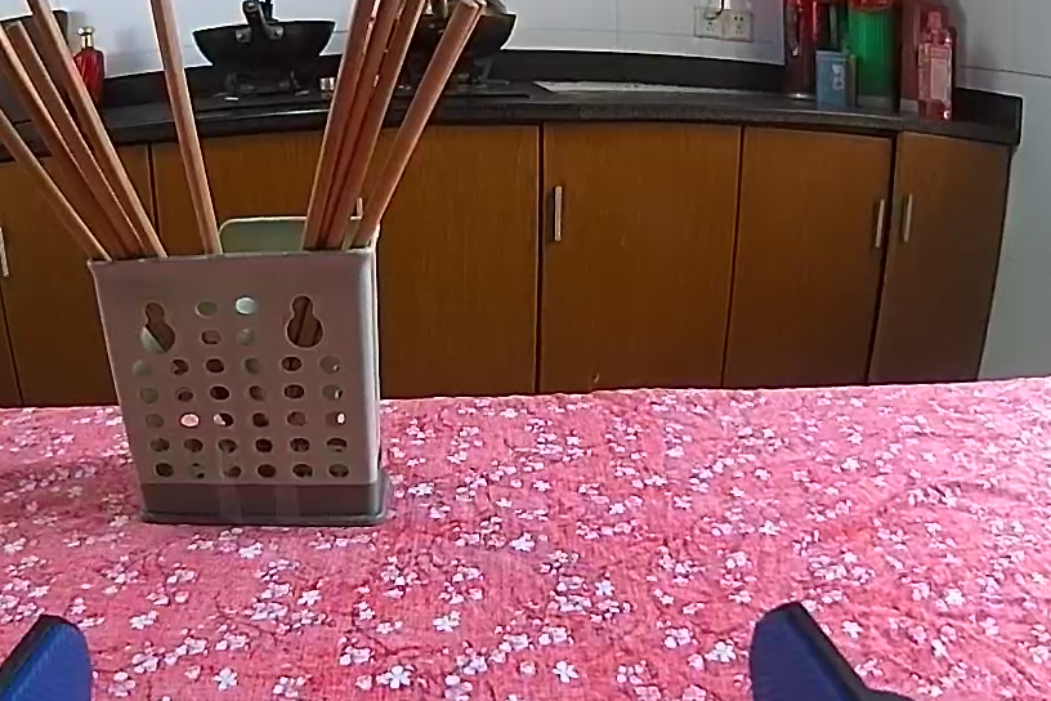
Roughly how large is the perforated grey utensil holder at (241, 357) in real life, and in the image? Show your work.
True size ≈ 15.1 cm
Edge pixels: (231, 221), (244, 521)
Apparent size = √((244 − 231)² + (521 − 221)²) = 300 px
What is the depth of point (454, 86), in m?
1.574
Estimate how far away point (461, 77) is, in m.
1.628
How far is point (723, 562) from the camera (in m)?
0.351
